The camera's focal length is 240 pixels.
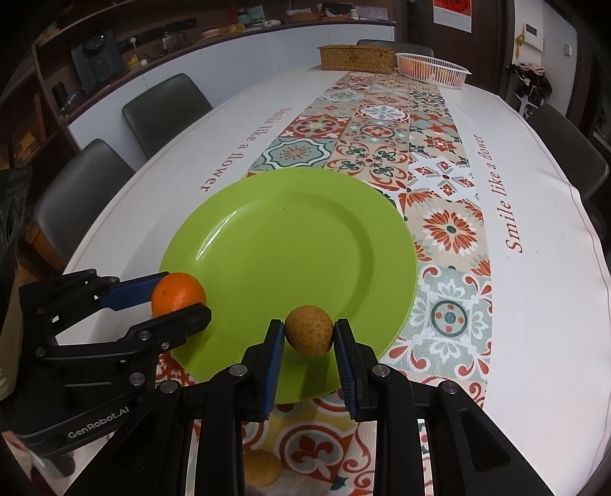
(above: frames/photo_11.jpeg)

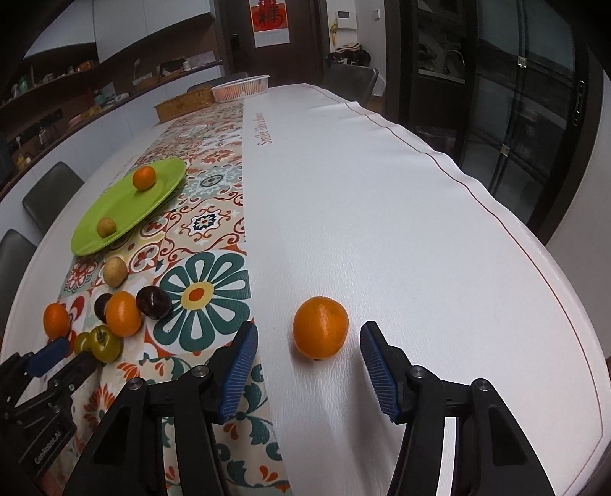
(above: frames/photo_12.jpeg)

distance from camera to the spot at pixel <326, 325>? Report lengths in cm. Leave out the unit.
11.8
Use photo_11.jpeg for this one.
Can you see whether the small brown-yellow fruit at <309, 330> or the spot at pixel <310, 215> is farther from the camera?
spot at pixel <310, 215>
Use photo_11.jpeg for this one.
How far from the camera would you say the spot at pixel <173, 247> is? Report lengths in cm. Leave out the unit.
20.2
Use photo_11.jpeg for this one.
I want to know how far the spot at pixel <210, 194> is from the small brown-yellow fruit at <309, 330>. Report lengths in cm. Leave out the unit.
23.8
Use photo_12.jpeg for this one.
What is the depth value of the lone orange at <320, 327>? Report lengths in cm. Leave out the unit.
11.7
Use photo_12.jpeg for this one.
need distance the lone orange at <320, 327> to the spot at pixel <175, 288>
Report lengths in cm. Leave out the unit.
12.8
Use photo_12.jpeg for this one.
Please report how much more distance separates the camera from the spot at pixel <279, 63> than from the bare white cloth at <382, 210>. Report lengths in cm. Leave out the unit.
145.0
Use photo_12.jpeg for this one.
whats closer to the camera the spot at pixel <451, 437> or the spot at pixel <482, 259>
spot at pixel <451, 437>
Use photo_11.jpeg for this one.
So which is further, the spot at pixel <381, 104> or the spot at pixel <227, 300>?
spot at pixel <381, 104>
